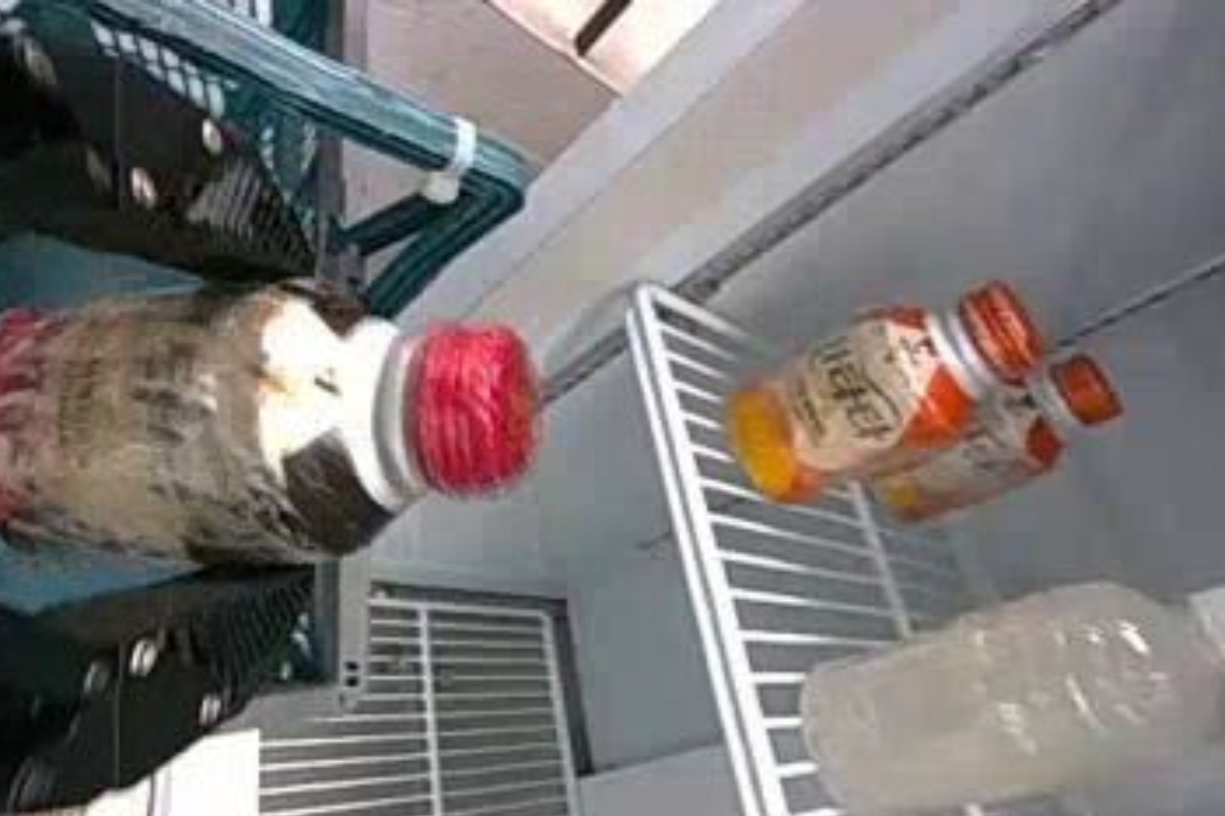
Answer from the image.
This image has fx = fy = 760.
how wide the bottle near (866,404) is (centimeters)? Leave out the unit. 6.2
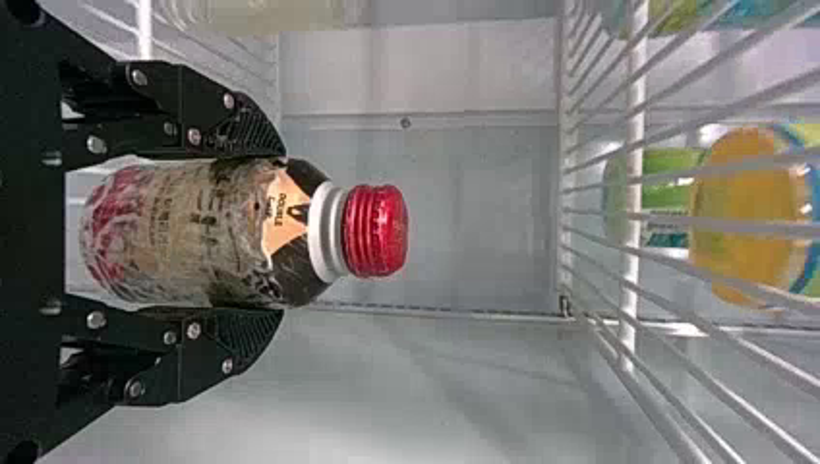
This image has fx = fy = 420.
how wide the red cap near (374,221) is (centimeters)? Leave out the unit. 2.7
